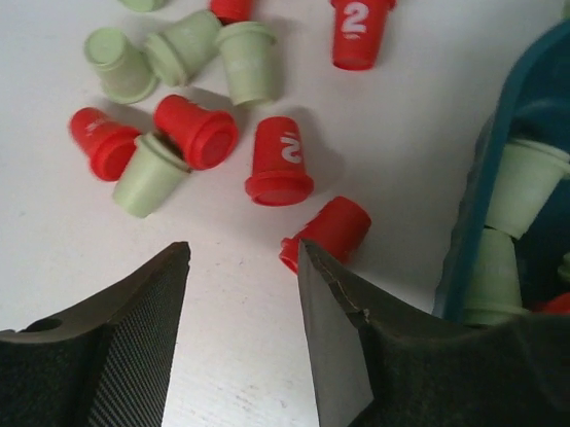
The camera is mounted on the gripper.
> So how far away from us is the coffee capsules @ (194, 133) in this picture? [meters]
around 0.212 meters
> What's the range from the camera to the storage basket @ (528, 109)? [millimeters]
around 209 millimeters
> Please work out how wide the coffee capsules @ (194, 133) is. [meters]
around 0.028 meters
